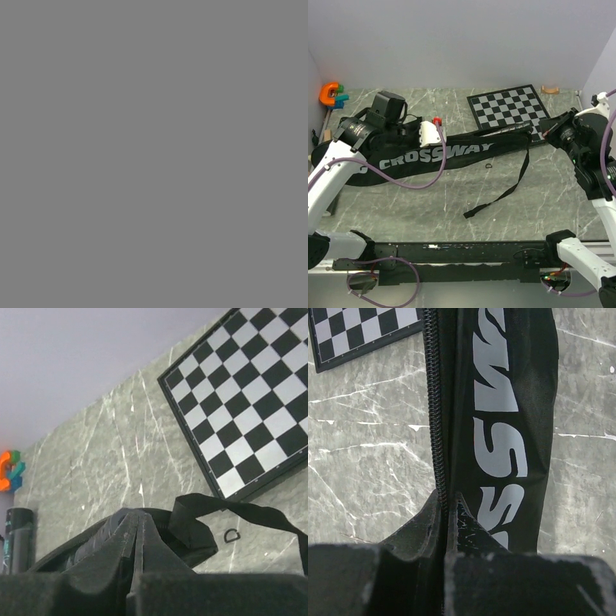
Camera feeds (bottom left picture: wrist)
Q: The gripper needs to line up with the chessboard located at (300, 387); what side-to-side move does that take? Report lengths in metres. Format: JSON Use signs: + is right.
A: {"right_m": 0.220}
